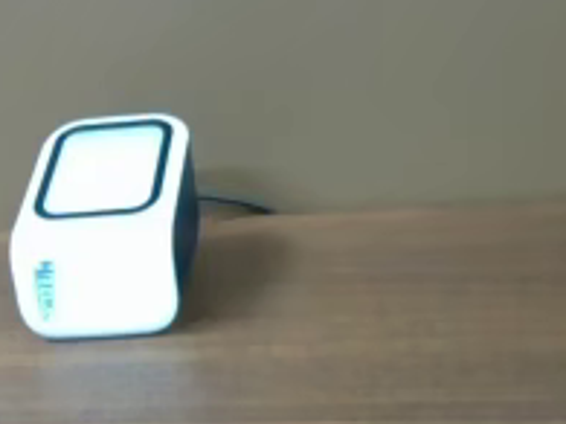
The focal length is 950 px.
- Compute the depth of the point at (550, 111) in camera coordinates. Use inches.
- Around 23.6 inches.
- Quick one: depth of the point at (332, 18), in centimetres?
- About 59.5 centimetres from the camera.
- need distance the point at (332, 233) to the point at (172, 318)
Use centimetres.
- Roughly 13.8 centimetres.
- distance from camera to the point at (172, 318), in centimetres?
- The camera is 52.4 centimetres from the point at (172, 318).
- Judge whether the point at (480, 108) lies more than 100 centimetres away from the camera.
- no
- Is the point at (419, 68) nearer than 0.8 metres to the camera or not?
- yes
